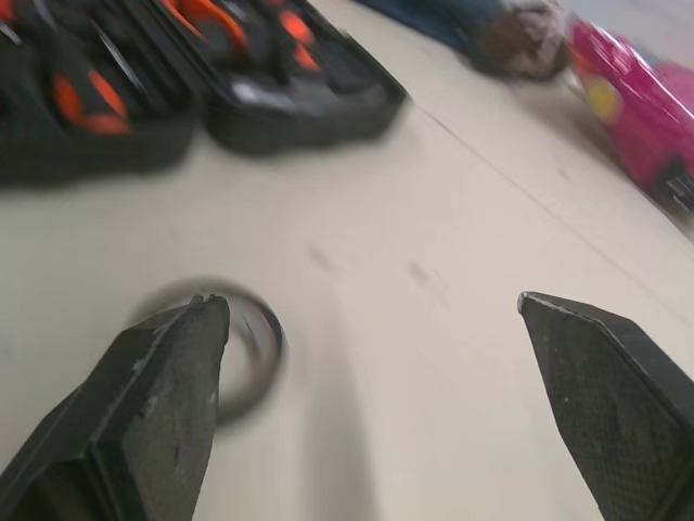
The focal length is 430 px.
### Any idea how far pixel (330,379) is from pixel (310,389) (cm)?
0.8 cm.

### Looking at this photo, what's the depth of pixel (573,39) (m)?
0.392 m.

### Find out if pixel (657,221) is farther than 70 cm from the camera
No.

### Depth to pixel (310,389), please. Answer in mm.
146 mm.

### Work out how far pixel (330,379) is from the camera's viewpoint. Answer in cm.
15.1 cm.

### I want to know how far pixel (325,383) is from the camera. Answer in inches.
5.9 in.

